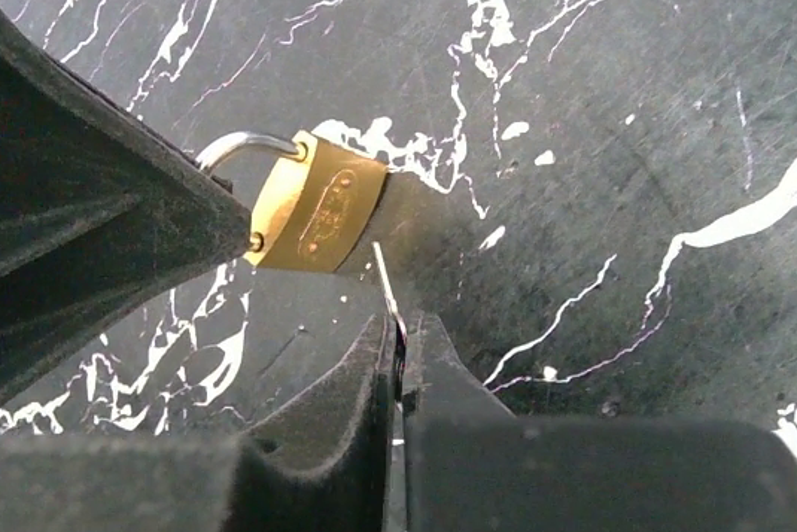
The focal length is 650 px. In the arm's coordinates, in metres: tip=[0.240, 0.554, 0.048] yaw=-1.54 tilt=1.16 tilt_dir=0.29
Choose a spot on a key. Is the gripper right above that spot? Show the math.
Key: pixel (386, 282)
Going straight down, the gripper lands at: (452, 334)
Offset right in the picture ≈ -0.021 m
Offset up in the picture ≈ 0.016 m
Picture right, in the arm's axes = (cos(yaw), sin(yaw)) = (cos(-1.54), sin(-1.54)) = (0.031, -1.000)
Picture up, in the arm's axes = (-sin(yaw), cos(yaw)) = (1.000, 0.031)
Move = offset right * picture right + offset up * picture up = -0.021 * (0.031, -1.000) + 0.016 * (1.000, 0.031) = (0.015, 0.021) m
Target = tip + move = (0.240, 0.554) + (0.015, 0.021) = (0.255, 0.575) m
Length of the move = sqrt(0.015^2 + 0.021^2) = 0.026 m
Lined up (within 0.02 m)? 0.026 >= 0.02, so no
